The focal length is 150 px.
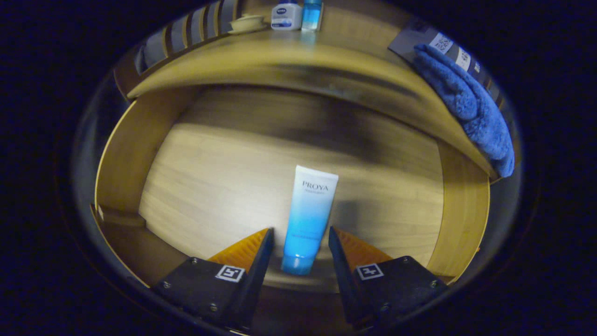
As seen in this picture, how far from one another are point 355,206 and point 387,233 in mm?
69

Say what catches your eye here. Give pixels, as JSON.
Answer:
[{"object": "white-to-blue tube", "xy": [308, 215]}, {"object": "pale shallow dish", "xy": [246, 23]}, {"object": "countertop", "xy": [261, 56]}, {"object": "blue label", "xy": [286, 17]}, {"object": "clear blue bottle", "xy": [311, 15]}, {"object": "blue towel", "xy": [471, 107]}]

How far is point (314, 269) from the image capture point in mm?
155

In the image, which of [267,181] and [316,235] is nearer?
[316,235]

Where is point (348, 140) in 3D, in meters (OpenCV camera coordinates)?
(0.062, -0.052, 0.197)

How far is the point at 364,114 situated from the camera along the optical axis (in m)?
0.212

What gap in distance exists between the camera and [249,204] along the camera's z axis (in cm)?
17.0

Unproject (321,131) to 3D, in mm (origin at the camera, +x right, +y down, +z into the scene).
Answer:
(25, -65, 197)

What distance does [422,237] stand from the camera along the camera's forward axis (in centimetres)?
16.9

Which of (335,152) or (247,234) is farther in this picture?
(335,152)

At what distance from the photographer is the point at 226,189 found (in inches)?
6.78

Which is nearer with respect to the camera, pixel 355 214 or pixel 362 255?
pixel 362 255

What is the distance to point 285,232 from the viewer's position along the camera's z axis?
165 millimetres

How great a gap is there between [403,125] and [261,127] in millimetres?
237

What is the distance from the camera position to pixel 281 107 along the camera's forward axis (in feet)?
0.670

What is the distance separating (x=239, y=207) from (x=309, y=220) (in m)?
0.089

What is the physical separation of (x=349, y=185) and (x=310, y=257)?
10.6cm
